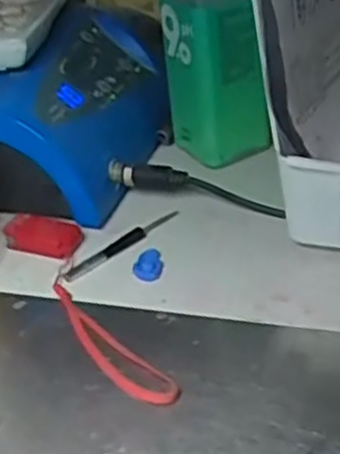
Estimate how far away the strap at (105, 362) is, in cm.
39.7
